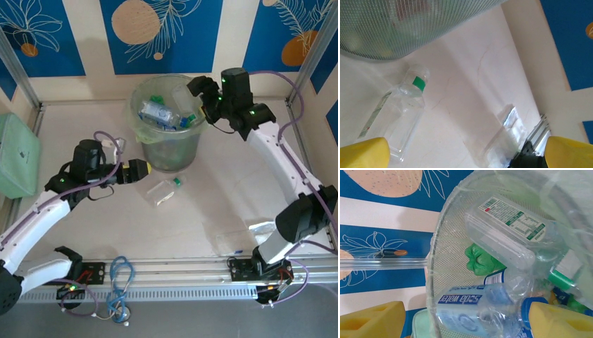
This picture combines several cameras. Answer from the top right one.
the bottle at pixel (403, 117) left/right from fingers ... Left 8.5 centimeters.
remaining stroke from the fingertips to the bottle at pixel (403, 117) ... 12.5 centimeters.
